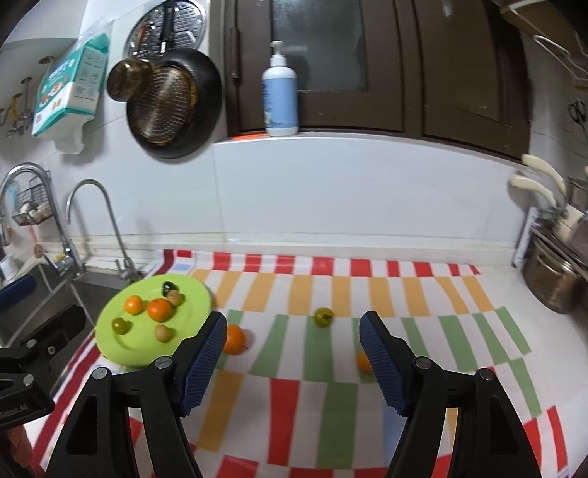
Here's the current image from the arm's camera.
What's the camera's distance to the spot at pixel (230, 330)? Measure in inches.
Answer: 11.1 in
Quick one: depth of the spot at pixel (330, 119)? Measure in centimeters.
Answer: 43.0 cm
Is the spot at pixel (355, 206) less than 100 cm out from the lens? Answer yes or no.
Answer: Yes
